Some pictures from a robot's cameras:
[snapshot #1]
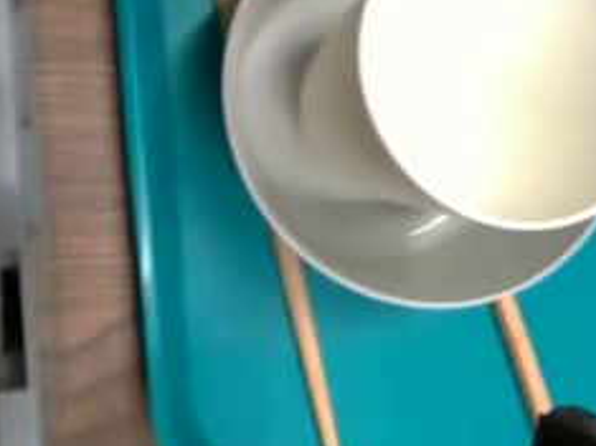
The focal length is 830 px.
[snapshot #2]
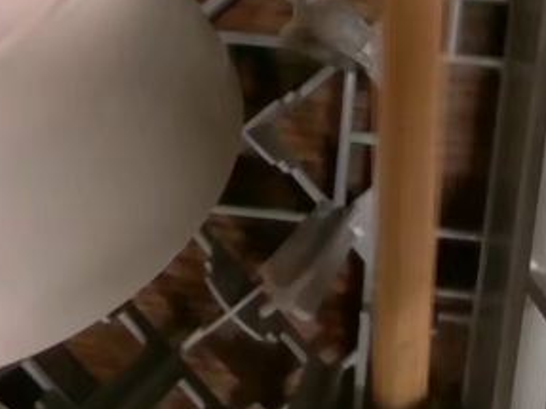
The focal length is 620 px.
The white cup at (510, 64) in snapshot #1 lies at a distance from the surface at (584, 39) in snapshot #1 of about 0.02 m.
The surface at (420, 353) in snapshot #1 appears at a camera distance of 0.30 m.
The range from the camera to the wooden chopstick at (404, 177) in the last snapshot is 0.08 m.
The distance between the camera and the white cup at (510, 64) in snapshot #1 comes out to 0.20 m.
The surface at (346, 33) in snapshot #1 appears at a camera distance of 0.20 m.
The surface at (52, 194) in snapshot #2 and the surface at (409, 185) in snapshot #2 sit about 0.06 m from each other.
